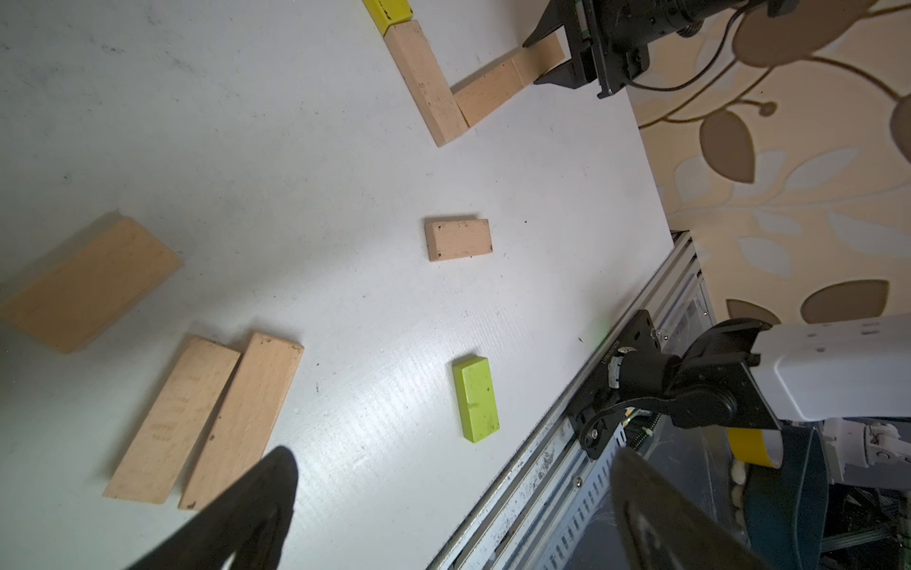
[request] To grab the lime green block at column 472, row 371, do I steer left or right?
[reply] Right
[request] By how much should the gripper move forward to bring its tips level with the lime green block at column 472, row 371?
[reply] Roughly 5.6 inches
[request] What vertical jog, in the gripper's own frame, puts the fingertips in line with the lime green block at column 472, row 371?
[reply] 3.6 inches down
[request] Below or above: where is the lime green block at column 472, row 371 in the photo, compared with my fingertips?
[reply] Above
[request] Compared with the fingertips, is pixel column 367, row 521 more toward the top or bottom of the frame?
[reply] Bottom
